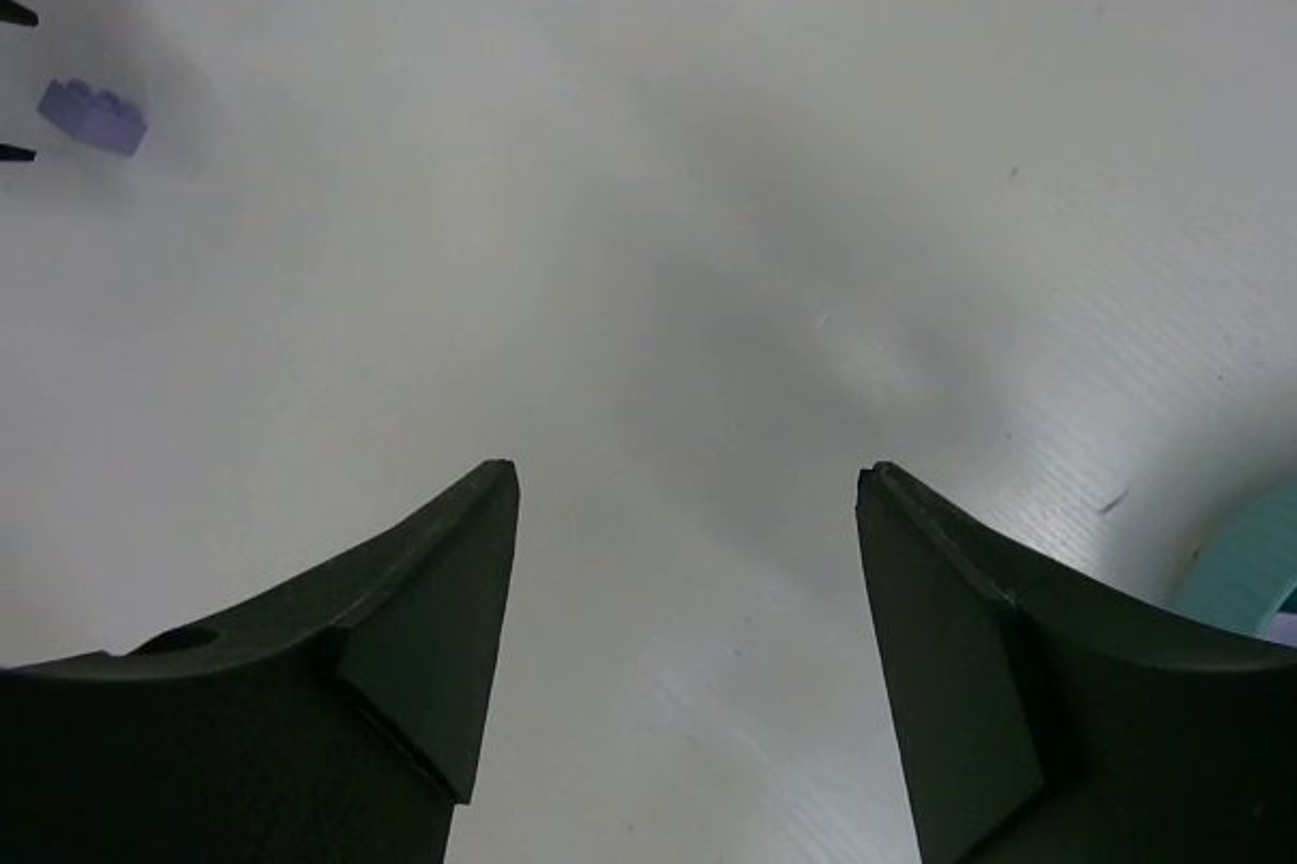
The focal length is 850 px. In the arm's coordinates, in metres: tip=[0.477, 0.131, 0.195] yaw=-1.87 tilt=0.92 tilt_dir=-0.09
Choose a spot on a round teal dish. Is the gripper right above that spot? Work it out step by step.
Round teal dish: pixel (1289, 554)
Spot straight below the gripper: (820, 431)
Gap right in the image ≈ 0.141 m
Gap up in the image ≈ -0.031 m
Image right, in the arm's axes = (cos(yaw), sin(yaw)) = (cos(-1.87), sin(-1.87)) = (-0.295, -0.956)
Image up, in the arm's axes = (-sin(yaw), cos(yaw)) = (0.956, -0.295)
Move = gap right × image right + gap up × image up = 0.141 × (-0.295, -0.956) + (-0.031) × (0.956, -0.295) = (-0.071, -0.126) m
Target = tip + move = (0.477, 0.131) + (-0.071, -0.126) = (0.406, 0.005) m
Distance to move = √((-0.071)² + (-0.126)²) = 0.145 m
Lined up (within 0.02 m)? 0.145 ≥ 0.02, so no
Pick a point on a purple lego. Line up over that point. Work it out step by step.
Purple lego: pixel (97, 118)
Spot straight below the gripper: (820, 431)
Gap right in the image ≈ -0.357 m
Gap up in the image ≈ 0.155 m
Image right, in the arm's axes = (cos(yaw), sin(yaw)) = (cos(-1.87), sin(-1.87)) = (-0.295, -0.956)
Image up, in the arm's axes = (-sin(yaw), cos(yaw)) = (0.956, -0.295)
Move = gap right × image right + gap up × image up = -0.357 × (-0.295, -0.956) + 0.155 × (0.956, -0.295) = (0.253, 0.296) m
Target = tip + move = (0.477, 0.131) + (0.253, 0.296) = (0.730, 0.427) m
Distance to move = √(0.253² + 0.296²) = 0.389 m
Already lined up (within 0.02 m)? 0.389 ≥ 0.02, so no
